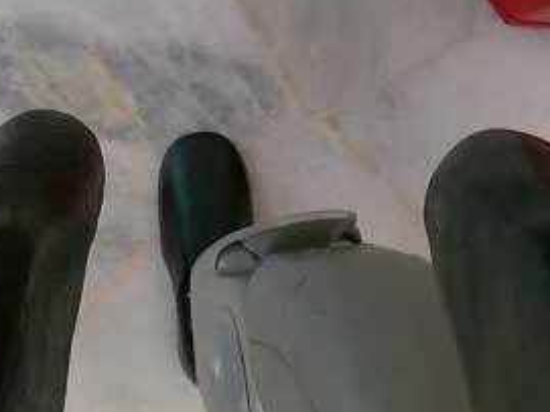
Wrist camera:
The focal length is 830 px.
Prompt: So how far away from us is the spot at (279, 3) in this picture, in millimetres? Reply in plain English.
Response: 630 millimeters from the camera.

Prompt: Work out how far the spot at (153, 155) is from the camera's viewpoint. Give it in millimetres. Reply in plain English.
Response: Roughly 632 millimeters.

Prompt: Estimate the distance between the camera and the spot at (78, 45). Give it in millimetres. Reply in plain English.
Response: About 615 millimeters from the camera.

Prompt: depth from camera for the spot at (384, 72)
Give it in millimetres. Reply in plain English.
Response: Roughly 649 millimeters from the viewpoint.

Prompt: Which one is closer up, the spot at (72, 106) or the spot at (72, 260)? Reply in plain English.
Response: I'd say the spot at (72, 260).

